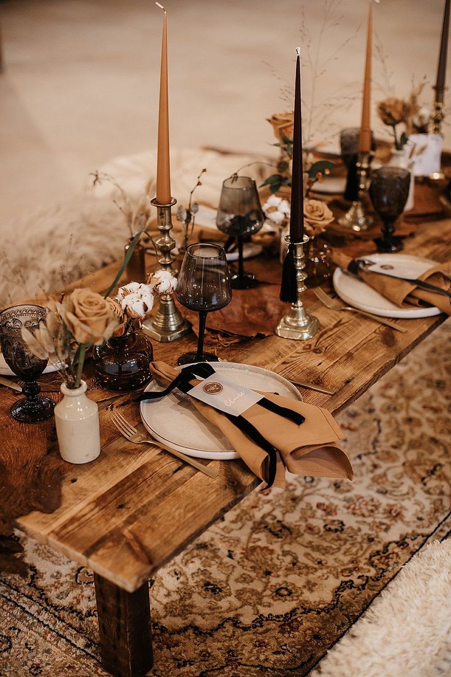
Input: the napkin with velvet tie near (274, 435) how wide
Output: Somewhere near 0.12 meters.
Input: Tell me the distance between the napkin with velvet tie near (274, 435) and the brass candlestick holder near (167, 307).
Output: They're about 0.39 meters apart.
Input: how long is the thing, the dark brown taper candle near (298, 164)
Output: Estimated 0.30 meters.
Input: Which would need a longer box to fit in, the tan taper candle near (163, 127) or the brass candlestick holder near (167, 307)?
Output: bigger is the tan taper candle
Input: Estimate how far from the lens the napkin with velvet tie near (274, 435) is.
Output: Approximately 1.49 meters.
